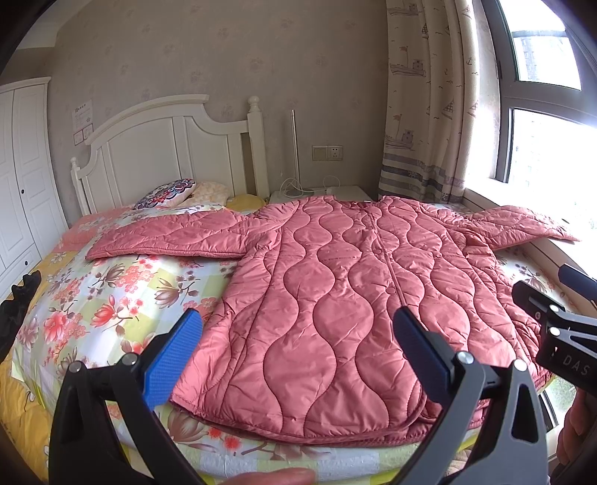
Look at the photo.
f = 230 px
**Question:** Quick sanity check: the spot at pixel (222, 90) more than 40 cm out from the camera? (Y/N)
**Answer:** Y.

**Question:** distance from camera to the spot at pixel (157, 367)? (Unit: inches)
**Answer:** 2.5 in.

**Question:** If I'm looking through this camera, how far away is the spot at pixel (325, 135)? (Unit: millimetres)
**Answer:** 1248 mm.

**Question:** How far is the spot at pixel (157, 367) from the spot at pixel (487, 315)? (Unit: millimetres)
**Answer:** 384 mm.

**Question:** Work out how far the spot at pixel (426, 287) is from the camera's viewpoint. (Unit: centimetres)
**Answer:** 32.3 cm.

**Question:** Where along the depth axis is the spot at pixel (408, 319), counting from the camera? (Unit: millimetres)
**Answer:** 93 mm.

